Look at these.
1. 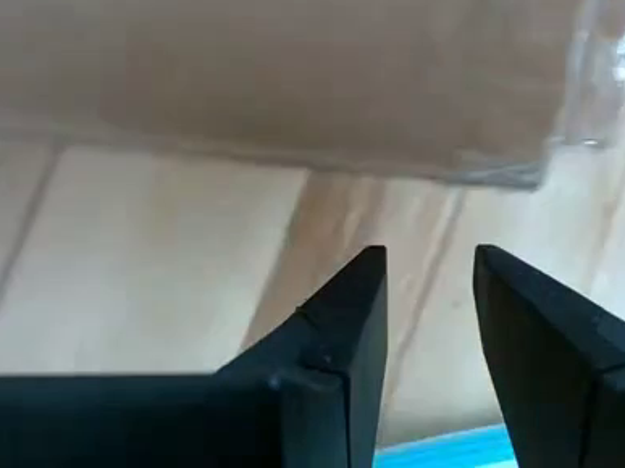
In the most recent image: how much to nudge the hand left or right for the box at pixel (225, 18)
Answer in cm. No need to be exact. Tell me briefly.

For the box at pixel (225, 18): 6 cm to the left.

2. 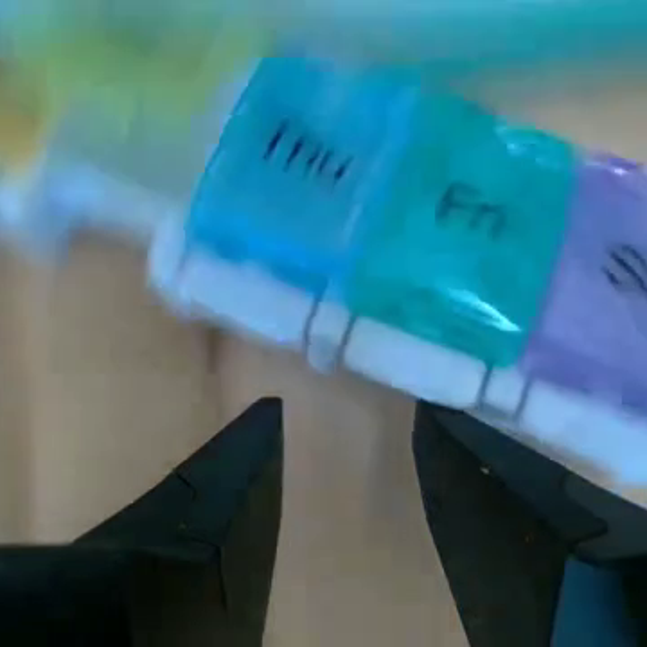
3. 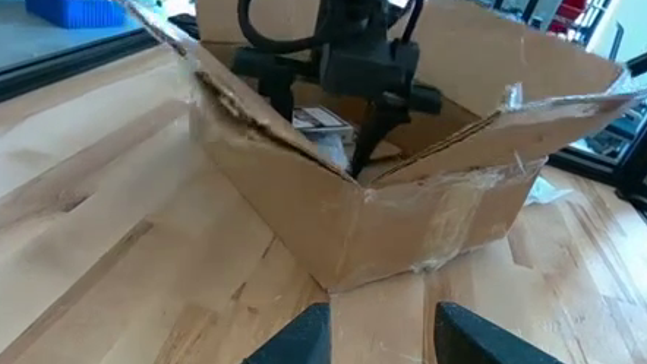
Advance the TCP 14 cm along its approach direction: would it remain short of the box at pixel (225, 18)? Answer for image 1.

No

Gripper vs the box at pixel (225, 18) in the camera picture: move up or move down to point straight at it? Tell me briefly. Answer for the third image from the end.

Move up in the image.

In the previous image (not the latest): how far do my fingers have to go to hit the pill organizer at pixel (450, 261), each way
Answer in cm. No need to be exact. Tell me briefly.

1 cm to the right, 3 cm up and 0 cm forward from the fingertips.

